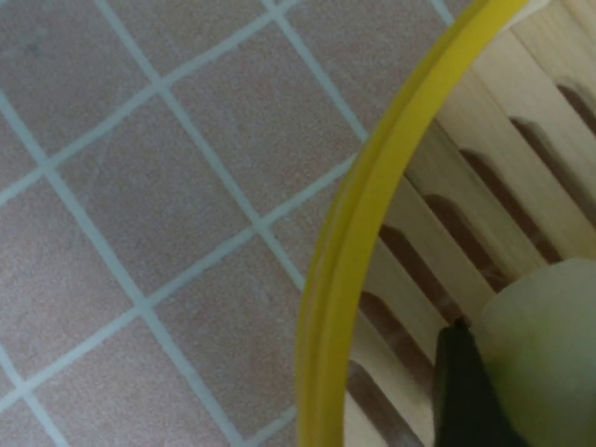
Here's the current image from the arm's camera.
Looking at this photo, what's the depth of the spot at x=343, y=169?
around 0.16 m

Estimate the distance from the camera to the spot at x=32, y=119.
around 0.16 m

please estimate depth for the spot at x=485, y=33
around 0.10 m

